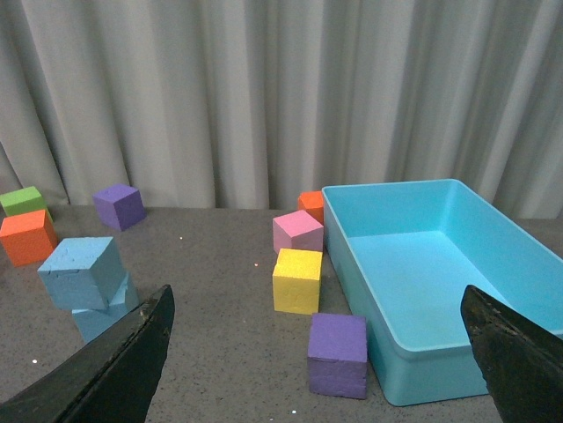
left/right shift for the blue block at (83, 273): Left: 21.5cm
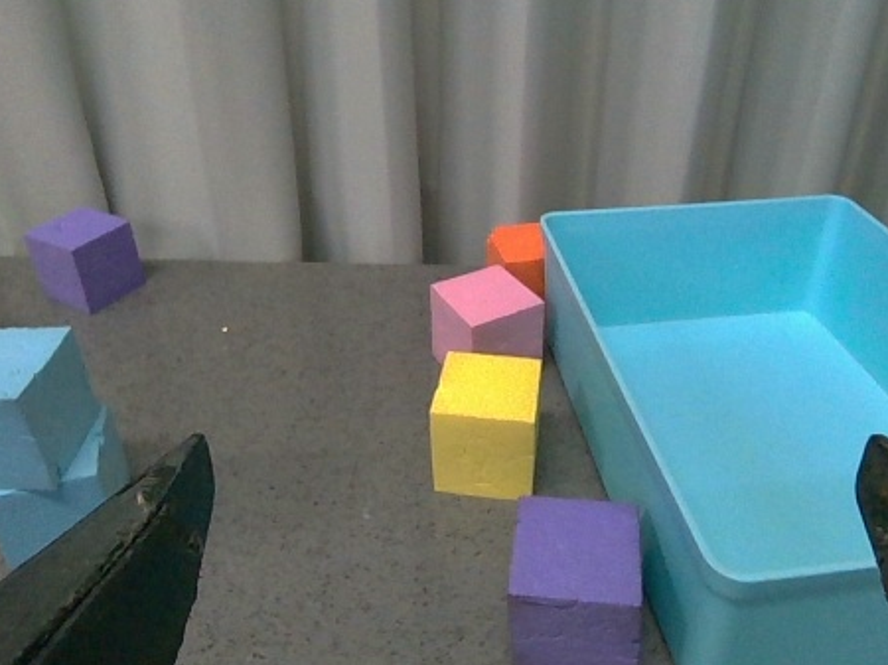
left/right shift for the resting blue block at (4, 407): Left: 21.6cm
